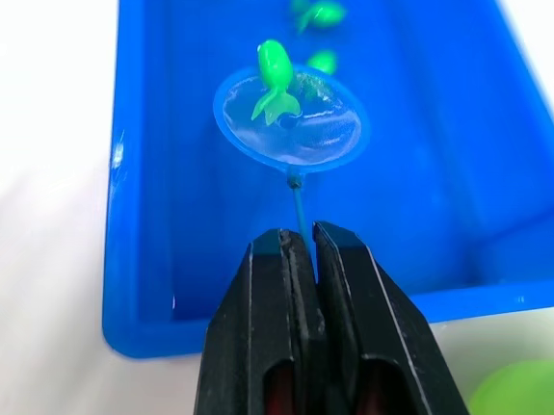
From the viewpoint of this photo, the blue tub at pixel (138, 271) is 4.8 inches away.
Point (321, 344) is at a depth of 2.4 inches.
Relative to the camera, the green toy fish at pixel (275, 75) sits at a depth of 7.2 inches.
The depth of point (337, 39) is 10.0 inches.
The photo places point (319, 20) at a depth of 9.7 inches.
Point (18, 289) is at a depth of 7.2 inches.
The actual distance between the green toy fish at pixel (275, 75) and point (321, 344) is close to 5.9 inches.
